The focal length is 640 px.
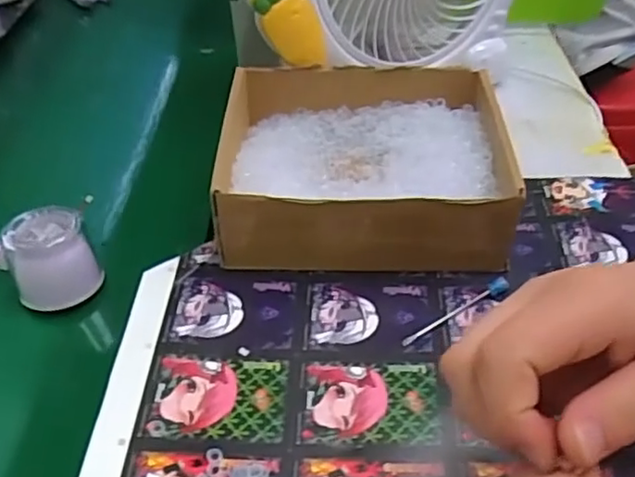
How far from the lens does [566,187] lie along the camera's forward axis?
52.8 cm

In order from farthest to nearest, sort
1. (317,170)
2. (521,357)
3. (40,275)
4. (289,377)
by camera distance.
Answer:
(317,170) → (40,275) → (289,377) → (521,357)

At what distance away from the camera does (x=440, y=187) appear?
476 mm

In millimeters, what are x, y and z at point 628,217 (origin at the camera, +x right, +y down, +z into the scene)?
(241, -16, 498)

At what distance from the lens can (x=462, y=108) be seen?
536 mm

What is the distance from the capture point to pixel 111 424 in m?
0.38

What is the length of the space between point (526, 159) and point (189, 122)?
431mm

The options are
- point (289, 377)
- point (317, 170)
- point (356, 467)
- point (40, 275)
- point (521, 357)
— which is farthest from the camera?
point (317, 170)

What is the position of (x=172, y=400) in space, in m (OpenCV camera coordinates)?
(-0.088, 0.098, 0.390)

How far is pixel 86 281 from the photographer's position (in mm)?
466

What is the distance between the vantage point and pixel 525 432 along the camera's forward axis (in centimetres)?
21.2

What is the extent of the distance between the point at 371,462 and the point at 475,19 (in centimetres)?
42.5

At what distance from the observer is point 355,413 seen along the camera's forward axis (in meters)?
0.38

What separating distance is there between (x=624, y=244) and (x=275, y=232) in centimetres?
25.7

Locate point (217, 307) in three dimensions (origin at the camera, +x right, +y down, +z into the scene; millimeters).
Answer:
(-68, 48, 442)

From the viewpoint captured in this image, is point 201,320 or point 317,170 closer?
point 201,320

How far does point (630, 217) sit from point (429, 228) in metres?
0.18

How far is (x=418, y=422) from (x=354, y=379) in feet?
0.16

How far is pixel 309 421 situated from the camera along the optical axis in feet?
1.25

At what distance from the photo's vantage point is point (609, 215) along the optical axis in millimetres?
499

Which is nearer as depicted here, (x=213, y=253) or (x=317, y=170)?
(x=213, y=253)

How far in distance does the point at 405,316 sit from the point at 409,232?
57mm

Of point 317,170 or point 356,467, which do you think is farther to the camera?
point 317,170
